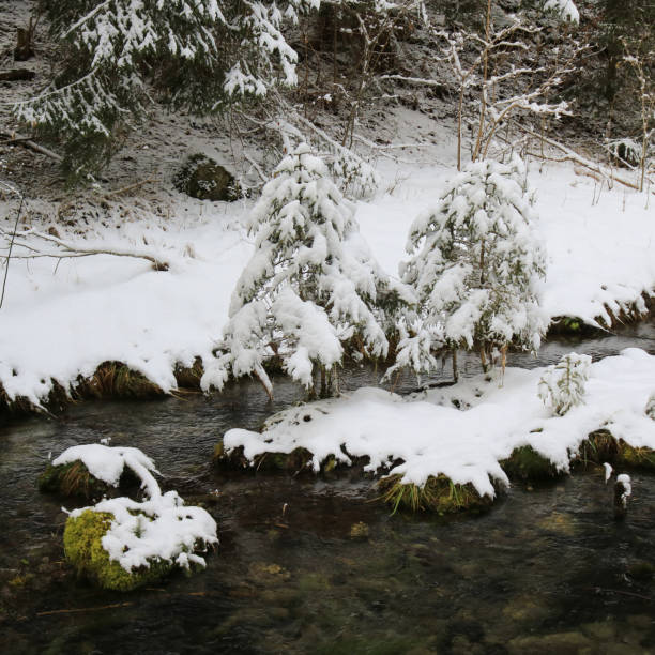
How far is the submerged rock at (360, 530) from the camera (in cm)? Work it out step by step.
Opposite edges: (349, 531), (369, 531)
Physical span ≈ 15.8 cm
Apparent span = 369 − 349 = 20 px
Focal length ≈ 610 px
Distance from the camera = focal length × physical span ÷ apparent span = 610 × 15.8 ÷ 20 = 481.9 cm
